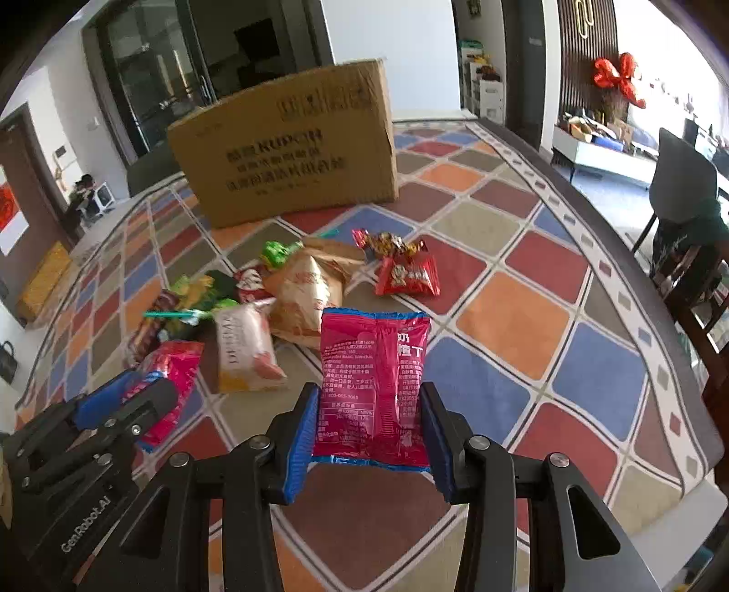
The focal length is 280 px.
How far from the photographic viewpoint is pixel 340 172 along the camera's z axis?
9.77 inches

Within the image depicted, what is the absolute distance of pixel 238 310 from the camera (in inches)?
6.39

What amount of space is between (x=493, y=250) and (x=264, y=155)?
0.229 m

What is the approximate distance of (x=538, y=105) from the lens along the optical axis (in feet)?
5.996

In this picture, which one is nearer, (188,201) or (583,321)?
(583,321)

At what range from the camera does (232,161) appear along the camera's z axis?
0.230 m

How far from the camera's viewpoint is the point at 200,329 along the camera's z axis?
207 millimetres

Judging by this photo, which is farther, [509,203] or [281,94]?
[509,203]

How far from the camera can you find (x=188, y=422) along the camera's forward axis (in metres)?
0.157

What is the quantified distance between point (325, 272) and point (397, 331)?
0.068 m

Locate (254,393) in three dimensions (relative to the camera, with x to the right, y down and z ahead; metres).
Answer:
(-0.074, 0.052, 0.166)

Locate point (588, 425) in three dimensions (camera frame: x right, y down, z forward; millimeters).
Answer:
(128, 65, 117)

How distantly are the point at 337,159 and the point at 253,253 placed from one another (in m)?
0.123

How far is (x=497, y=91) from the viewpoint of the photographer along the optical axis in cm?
227.5

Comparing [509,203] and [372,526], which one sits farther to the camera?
[509,203]

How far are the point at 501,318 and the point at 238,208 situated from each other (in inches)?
11.31

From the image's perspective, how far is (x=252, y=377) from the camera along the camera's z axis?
16.2 cm

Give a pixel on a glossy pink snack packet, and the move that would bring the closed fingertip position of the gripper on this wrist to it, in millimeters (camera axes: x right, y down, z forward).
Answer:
(372, 387), offset (0, -7, -19)
